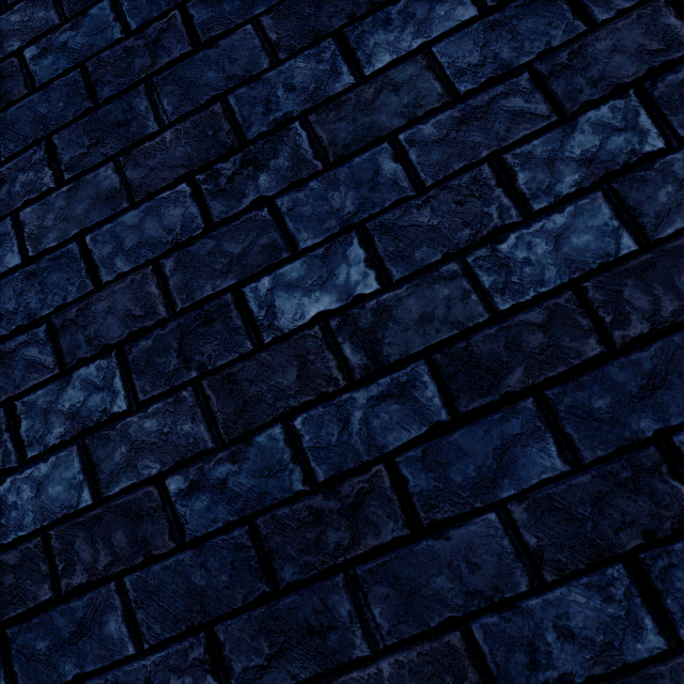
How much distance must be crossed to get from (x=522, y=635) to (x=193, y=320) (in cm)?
106

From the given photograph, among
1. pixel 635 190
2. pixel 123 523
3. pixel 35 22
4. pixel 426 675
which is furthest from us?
pixel 35 22

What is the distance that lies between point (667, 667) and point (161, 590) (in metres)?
1.11

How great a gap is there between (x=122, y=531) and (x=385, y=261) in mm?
977

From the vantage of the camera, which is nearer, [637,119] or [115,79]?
[637,119]

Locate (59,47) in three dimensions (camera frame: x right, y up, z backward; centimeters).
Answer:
(-94, 98, -113)

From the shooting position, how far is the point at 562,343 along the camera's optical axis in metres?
0.79

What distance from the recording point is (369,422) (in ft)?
2.73

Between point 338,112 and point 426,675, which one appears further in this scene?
point 338,112

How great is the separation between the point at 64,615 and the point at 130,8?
1.80 m

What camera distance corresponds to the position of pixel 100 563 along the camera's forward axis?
0.89 m

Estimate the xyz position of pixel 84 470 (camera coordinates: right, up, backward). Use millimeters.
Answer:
(-697, -349, -927)

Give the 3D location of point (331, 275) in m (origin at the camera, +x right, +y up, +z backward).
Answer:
(-0.03, 0.17, -0.89)

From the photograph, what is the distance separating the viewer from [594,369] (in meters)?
0.77

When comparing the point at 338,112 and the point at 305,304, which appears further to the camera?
the point at 338,112

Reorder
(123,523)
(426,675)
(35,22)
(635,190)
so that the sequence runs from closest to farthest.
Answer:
(426,675), (635,190), (123,523), (35,22)

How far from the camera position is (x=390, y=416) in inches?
32.5

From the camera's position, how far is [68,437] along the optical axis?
3.10 ft

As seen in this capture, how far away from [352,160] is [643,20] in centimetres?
80

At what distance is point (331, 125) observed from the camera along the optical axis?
95 centimetres

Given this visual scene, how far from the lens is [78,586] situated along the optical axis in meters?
0.89

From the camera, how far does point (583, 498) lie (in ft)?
2.44

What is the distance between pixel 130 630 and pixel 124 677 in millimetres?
106
